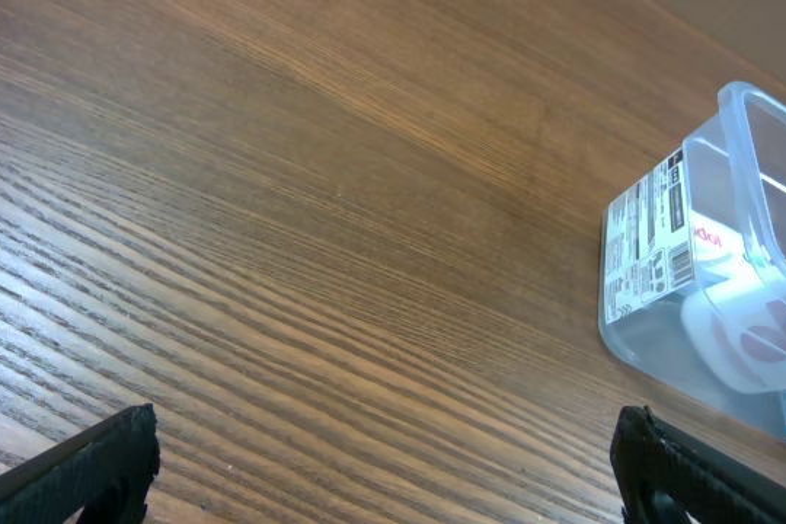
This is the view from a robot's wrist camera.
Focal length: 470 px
the container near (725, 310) side relative to gripper (left/right):
Right.
end effector to the container axial:
3.9 inches.
